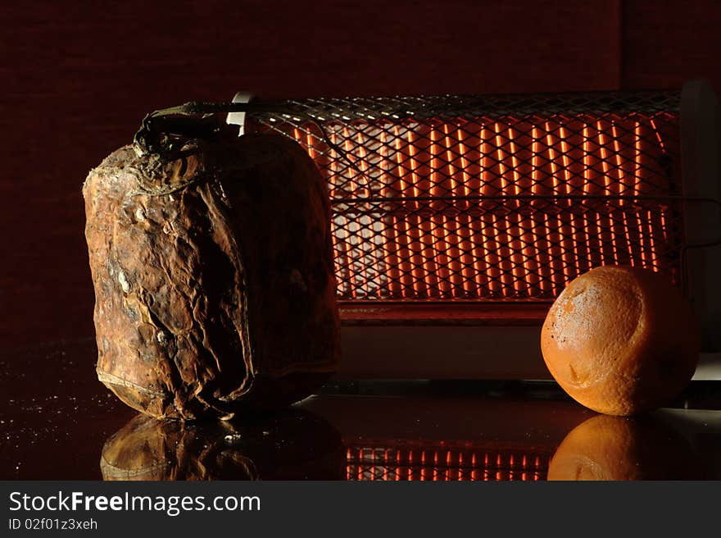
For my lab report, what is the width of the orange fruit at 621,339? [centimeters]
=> 7
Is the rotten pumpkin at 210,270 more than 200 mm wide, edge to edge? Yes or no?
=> No.
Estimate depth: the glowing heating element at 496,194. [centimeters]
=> 75
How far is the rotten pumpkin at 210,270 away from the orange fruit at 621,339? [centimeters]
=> 19
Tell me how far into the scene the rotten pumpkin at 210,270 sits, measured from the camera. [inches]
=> 26
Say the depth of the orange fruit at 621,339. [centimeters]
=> 65
